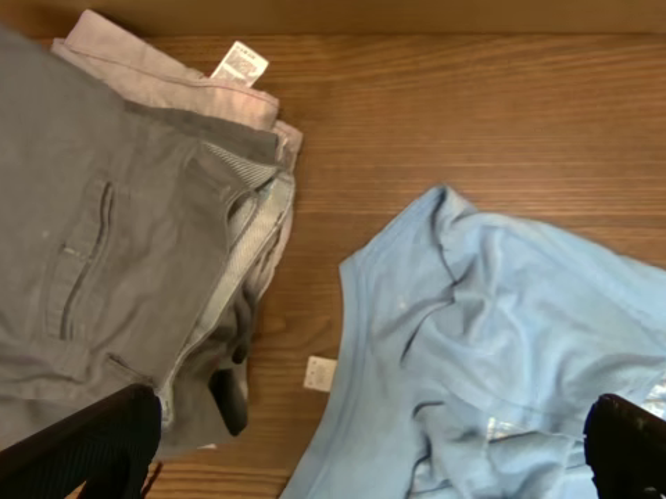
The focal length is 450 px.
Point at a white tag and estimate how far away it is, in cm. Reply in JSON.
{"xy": [243, 64], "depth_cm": 40.5}
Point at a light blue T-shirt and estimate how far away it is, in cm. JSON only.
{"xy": [511, 323], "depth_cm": 36.5}
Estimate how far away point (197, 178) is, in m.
0.29
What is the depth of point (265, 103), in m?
0.37
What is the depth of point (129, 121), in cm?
30.4
